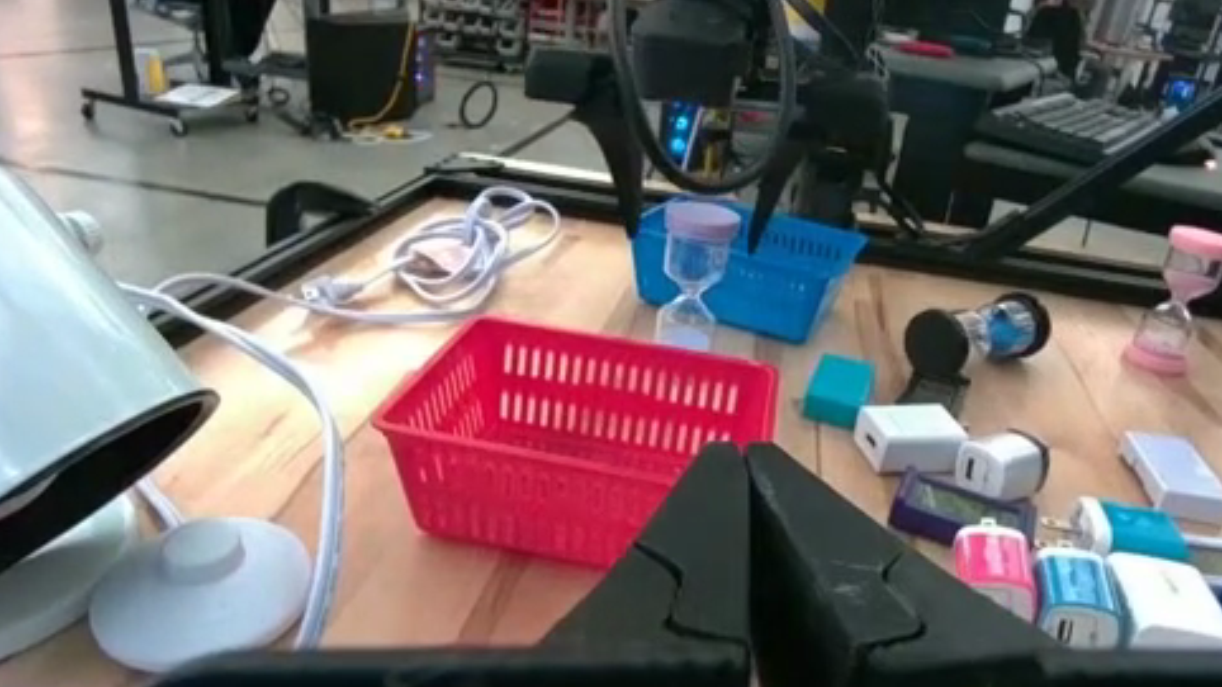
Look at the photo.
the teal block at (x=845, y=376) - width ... 3.4cm
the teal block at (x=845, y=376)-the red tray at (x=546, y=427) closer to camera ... The red tray
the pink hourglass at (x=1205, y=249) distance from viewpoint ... 55.7cm
